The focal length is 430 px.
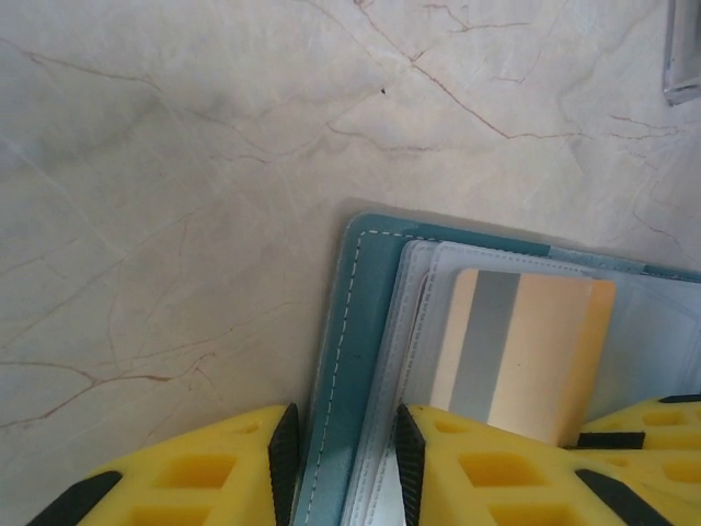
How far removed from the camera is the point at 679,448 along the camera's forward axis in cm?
11.0

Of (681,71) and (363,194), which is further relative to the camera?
(681,71)

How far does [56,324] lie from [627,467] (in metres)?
0.12

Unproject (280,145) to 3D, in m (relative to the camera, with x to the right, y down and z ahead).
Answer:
(-0.011, -0.021, 0.076)

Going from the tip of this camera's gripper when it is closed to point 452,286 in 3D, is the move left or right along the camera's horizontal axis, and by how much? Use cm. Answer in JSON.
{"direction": "right", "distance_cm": 2.4}

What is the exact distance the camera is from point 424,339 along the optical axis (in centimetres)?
9.8

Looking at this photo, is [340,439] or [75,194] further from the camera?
[340,439]

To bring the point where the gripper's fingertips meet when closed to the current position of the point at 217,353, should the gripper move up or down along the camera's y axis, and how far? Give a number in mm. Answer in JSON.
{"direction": "up", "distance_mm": 18}

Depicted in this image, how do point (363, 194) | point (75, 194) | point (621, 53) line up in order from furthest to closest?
point (621, 53), point (363, 194), point (75, 194)

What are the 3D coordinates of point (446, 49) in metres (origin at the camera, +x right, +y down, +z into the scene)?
(0.020, -0.043, 0.086)

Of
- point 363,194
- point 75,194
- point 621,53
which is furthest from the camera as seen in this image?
point 621,53

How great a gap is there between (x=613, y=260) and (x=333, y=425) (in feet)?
0.32

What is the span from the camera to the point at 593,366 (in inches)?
4.99

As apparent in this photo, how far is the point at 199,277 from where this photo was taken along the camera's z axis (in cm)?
7.6

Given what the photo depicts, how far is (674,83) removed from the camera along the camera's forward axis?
4.64 inches

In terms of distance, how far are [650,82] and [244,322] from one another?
0.12m

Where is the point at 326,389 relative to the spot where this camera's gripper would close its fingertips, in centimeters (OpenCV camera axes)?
(-0.4, -0.9, -0.2)

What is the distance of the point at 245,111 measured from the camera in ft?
0.24

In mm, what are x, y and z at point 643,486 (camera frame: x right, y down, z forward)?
(64, 48, 92)

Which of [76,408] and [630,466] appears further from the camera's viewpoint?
[630,466]

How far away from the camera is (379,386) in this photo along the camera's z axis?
9.7 cm

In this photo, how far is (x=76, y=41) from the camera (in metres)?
0.06

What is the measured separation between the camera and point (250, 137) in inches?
2.90

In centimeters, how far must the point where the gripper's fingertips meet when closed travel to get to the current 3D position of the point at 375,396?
0.9

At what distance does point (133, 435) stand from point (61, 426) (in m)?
0.01

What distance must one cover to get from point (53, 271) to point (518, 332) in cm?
10.3

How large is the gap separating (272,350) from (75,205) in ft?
0.14
